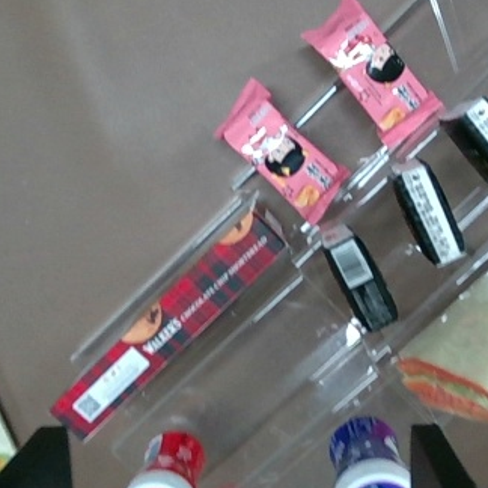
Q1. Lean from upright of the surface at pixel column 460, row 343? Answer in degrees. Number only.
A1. 6

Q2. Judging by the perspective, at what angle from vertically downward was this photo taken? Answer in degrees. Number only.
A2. 11

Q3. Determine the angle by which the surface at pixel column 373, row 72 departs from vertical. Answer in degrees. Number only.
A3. 87

